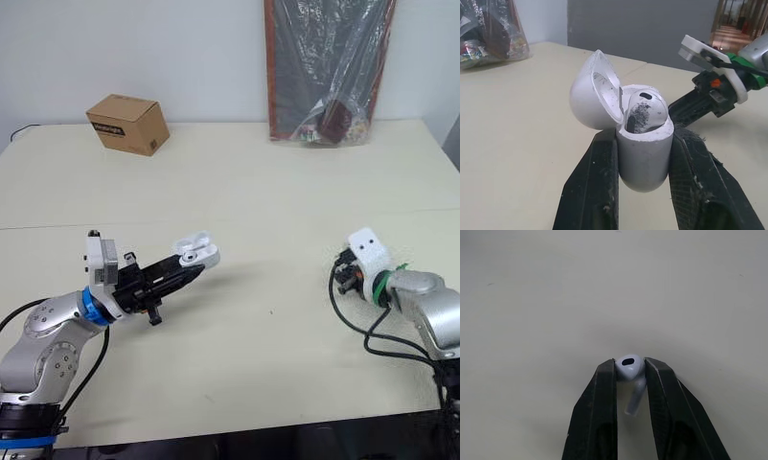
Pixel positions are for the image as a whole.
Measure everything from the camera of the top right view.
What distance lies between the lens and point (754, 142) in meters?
0.313

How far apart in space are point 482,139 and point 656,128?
0.854ft

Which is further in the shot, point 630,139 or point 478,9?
point 478,9

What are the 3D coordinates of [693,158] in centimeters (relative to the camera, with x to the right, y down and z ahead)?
(2.3, 1.3, 6.8)

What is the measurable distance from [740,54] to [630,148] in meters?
0.272

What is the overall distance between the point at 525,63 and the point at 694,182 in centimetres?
57.1

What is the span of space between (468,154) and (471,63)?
0.305 meters

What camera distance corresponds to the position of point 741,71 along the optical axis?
0.861 ft

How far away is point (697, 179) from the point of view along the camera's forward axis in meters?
0.063

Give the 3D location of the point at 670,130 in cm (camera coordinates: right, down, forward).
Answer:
(1.9, 0.5, 7.8)

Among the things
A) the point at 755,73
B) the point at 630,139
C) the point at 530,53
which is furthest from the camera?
the point at 530,53

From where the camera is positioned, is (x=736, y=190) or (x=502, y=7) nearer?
(x=736, y=190)

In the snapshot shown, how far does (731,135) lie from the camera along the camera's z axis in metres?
0.325

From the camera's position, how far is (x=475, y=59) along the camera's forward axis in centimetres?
48.6

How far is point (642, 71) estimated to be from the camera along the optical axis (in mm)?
614

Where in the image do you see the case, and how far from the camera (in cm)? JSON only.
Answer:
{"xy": [643, 150], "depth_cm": 7.6}

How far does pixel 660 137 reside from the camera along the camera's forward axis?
75 mm

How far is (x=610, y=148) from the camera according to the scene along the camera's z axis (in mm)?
74
